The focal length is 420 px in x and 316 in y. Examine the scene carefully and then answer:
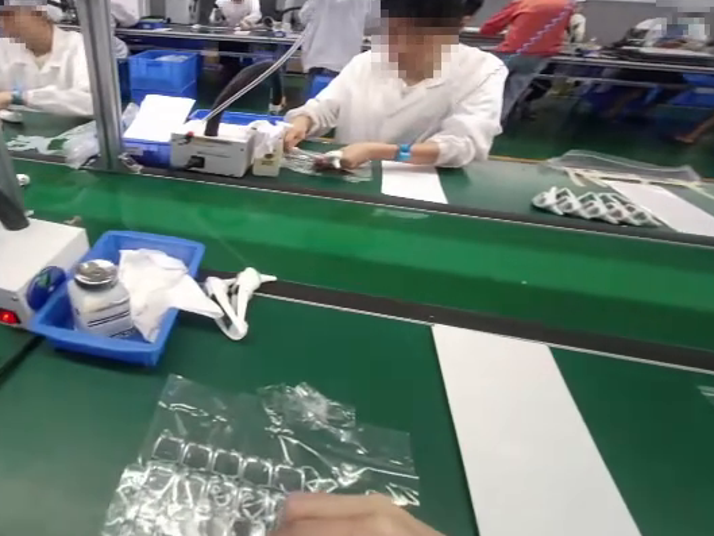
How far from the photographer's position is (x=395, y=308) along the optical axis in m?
0.601

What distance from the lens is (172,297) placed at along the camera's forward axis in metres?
0.444

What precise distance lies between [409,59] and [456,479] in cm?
99.4

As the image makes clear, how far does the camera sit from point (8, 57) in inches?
34.56

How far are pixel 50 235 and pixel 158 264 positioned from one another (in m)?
0.140

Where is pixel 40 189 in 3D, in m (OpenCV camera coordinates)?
(-0.962, -0.305, 1.063)

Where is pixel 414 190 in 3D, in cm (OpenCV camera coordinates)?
(11.3, -21.6, 94.8)

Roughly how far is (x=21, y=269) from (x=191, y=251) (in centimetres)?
20.1

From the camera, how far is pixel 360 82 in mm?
1072

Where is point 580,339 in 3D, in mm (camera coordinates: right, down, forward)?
(239, 101, 636)

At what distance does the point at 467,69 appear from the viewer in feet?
3.417

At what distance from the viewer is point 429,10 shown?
0.829 metres

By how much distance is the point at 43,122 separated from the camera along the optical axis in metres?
0.912

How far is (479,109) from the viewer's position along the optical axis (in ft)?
3.388

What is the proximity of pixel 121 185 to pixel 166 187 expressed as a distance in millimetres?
104

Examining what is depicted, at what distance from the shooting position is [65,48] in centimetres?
89.8
